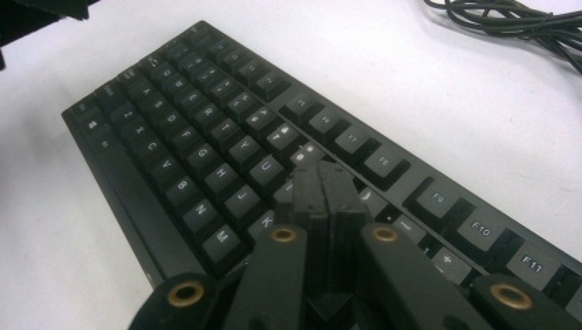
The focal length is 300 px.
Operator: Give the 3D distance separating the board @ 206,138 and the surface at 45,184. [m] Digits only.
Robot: 0.120
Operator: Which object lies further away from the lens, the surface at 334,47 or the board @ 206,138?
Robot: surface at 334,47
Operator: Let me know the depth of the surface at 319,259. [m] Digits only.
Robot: 0.078
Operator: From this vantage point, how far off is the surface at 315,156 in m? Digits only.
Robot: 0.147
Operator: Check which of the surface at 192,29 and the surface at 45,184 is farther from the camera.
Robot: surface at 192,29
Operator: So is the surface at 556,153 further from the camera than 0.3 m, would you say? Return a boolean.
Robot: false
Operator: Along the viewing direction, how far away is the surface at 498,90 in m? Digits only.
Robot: 0.177
